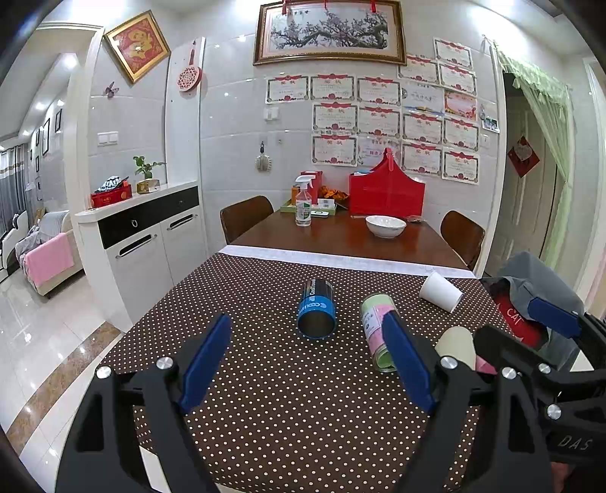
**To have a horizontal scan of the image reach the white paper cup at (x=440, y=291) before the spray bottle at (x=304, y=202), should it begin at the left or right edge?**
right

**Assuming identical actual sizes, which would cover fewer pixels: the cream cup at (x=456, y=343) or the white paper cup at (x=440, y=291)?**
the white paper cup

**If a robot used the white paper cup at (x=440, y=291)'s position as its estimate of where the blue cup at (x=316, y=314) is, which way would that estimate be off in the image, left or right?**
right

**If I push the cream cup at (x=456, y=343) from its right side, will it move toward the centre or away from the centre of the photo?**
toward the centre

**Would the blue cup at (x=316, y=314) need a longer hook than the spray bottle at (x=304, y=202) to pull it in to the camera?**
no

